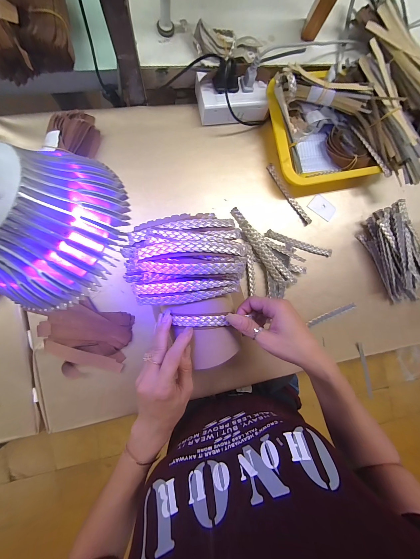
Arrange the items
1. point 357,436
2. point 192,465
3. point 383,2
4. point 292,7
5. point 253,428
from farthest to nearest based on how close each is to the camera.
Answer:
point 292,7, point 383,2, point 357,436, point 253,428, point 192,465

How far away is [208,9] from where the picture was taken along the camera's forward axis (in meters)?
0.368

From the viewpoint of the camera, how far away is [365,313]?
426 millimetres

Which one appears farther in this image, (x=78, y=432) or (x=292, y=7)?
(x=78, y=432)

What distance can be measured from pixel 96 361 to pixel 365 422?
0.404 metres

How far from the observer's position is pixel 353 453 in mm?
297

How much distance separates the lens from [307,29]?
367mm

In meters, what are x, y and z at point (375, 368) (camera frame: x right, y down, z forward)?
(0.937, 0.501, 1.208)

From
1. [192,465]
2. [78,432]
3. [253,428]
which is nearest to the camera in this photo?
[192,465]

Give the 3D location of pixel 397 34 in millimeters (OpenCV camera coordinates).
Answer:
(316, -413, 360)

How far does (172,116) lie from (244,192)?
19.0 centimetres

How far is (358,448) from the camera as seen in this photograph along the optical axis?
0.945ft

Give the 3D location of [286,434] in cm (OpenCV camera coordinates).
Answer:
(8.0, 16.2, 22.4)

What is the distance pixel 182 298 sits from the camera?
264 mm

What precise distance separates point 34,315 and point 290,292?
1.459 ft

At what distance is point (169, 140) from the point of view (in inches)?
15.42

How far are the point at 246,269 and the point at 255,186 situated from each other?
0.518 feet

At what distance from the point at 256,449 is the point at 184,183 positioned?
40.7 cm

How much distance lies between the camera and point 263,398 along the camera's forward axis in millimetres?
357

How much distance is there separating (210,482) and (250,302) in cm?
19.4

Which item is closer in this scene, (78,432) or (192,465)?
(192,465)

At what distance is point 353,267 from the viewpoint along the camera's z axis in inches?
16.81
